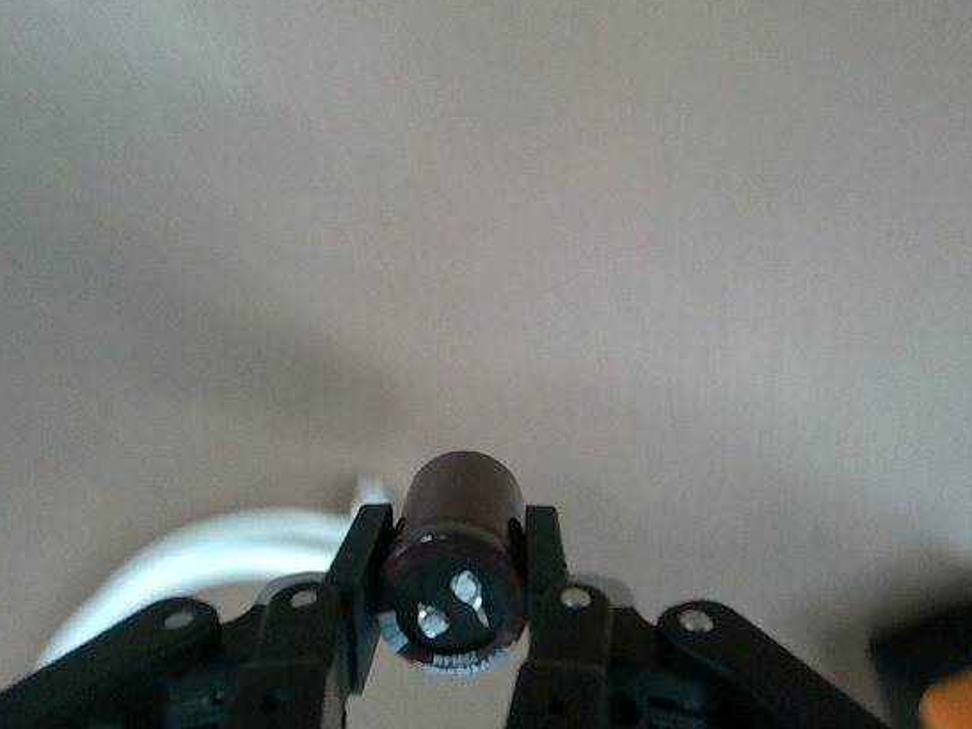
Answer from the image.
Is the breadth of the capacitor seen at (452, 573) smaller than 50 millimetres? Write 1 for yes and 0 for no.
1
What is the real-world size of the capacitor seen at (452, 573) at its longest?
49 millimetres
